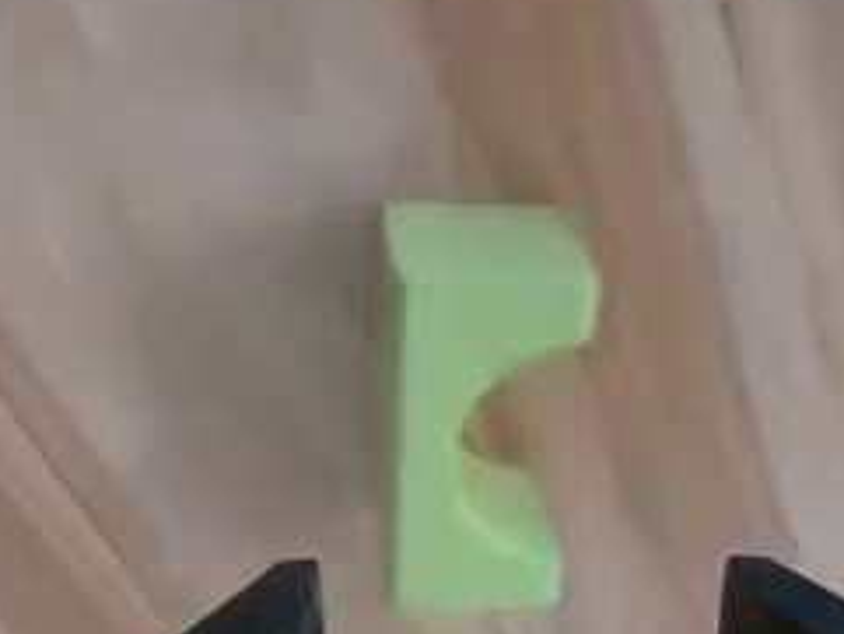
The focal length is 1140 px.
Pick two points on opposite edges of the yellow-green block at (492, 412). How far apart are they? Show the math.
Actual size ≈ 6.4 cm
Endpoints: (492, 204), (492, 607)
Size in pixels = 607 − 204 = 403 px
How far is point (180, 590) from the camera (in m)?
0.218
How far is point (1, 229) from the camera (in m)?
0.176
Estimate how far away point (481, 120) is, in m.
0.177
